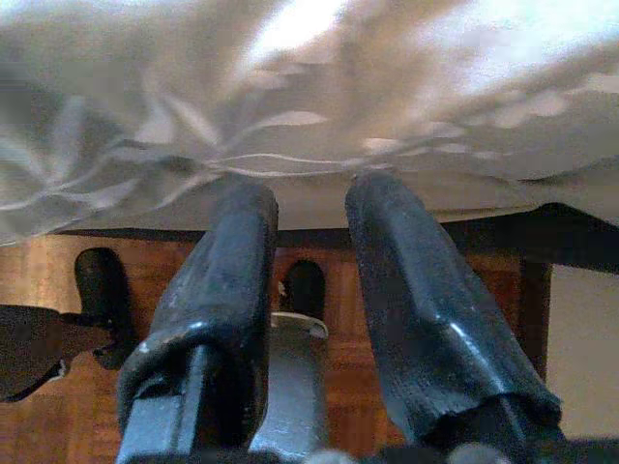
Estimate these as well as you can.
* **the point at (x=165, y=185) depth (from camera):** 8.4 inches
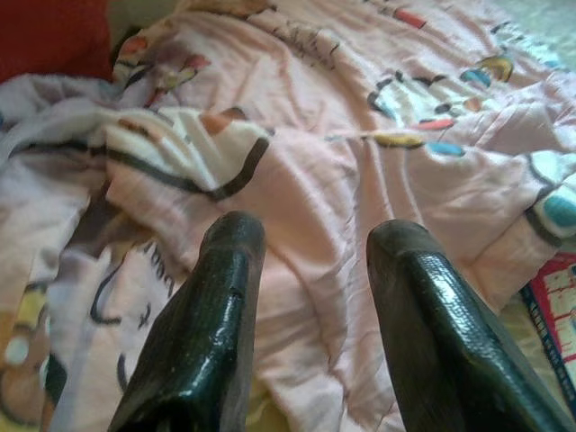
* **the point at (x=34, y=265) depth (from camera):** 6.7 inches
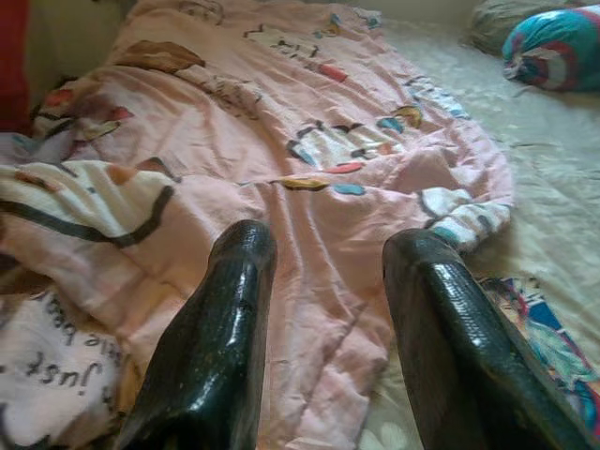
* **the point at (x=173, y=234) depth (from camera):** 12.2 inches
